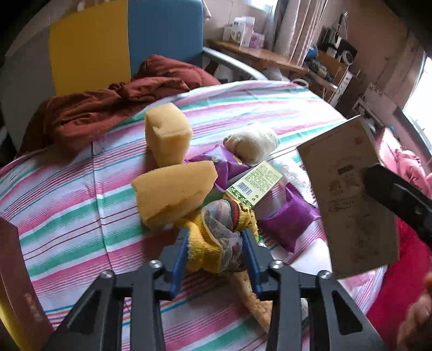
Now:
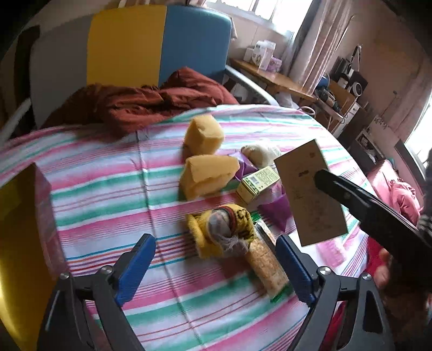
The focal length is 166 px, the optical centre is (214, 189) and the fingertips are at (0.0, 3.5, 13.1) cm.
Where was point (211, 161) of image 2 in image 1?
[166, 179]
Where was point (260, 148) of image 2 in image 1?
[249, 137]
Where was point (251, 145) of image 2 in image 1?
[236, 134]
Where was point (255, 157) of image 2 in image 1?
[243, 151]
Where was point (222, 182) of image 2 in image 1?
[193, 204]
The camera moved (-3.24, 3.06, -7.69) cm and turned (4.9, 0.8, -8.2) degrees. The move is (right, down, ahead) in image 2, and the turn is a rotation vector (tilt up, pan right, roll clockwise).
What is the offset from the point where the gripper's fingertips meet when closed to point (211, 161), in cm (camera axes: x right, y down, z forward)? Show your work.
Same point in image 1: (166, 179)
Lens distortion: small
Without the rotation = (166, 179) rotated by (-4.9, -0.8, 8.2) degrees = (165, 186)
Shift in x = 165 - 211 = -46 px
Pixels from centre = 165 - 214 = -49 px
Depth = (focal length × move right - pixels from centre × move ahead) / shift = (166 × (-3.24) - (-49) × (-7.69)) / (-46) = (-537.84 - 376.81) / (-46) = -914.65 / (-46) = 19.9 cm
Right of the camera = (x - centre x) × depth / focal length = (211 - 214) × 19.9 / 166 = -0.4 cm
Down from the camera = (y - centre y) × depth / focal length = (161 - 189) × 19.9 / 166 = -3.4 cm
Offset = (right, down, depth) - fingertips = (-0.4, -3.4, 19.9) - (0.0, 3.5, 13.1) = (-0.4, -6.9, 6.8) cm
Between the fingers? no
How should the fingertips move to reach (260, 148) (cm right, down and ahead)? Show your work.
Same point in image 1: (249, 137)
Lens distortion: small
Without the rotation = (249, 137) rotated by (-4.9, -0.8, 8.2) degrees = (252, 157)
Shift in y = 157 - 148 = 9 px, too small to triangulate
Depth by eye ≈ 27.8 cm
Right of the camera ≈ 8.0 cm
Down from the camera ≈ -7.1 cm
Offset = (right, down, depth) - fingertips = (8.0, -7.1, 27.8) - (0.0, 3.5, 13.1) = (8.0, -10.6, 14.7) cm
Between the fingers? no
